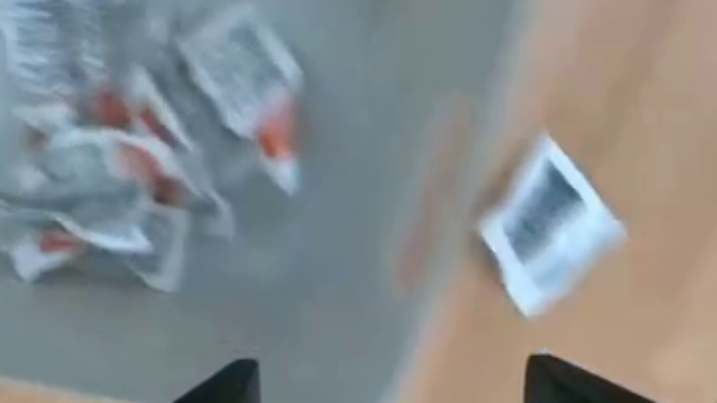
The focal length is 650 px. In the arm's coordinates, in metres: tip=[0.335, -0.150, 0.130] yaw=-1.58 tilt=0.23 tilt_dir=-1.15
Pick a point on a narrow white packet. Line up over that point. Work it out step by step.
Narrow white packet: at (551, 227)
Where the gripper would land: (284, 233)
Error right in the image: about 0.102 m
Error up in the image: about -0.002 m
Image right, in the arm's axes = (cos(yaw), sin(yaw)) = (cos(-1.58), sin(-1.58)) = (-0.009, -1.000)
Image up, in the arm's axes = (-sin(yaw), cos(yaw)) = (1.000, -0.009)
Move = error right * image right + error up * image up = 0.102 * (-0.009, -1.000) + (-0.002) * (1.000, -0.009) = (-0.003, -0.102) m
Goal = tip + move = (0.335, -0.150) + (-0.003, -0.102) = (0.332, -0.252) m
Length of the move = sqrt((-0.003)^2 + (-0.102)^2) = 0.102 m
Lined up to begin with (within 0.02 m)? 0.102 >= 0.02, so no
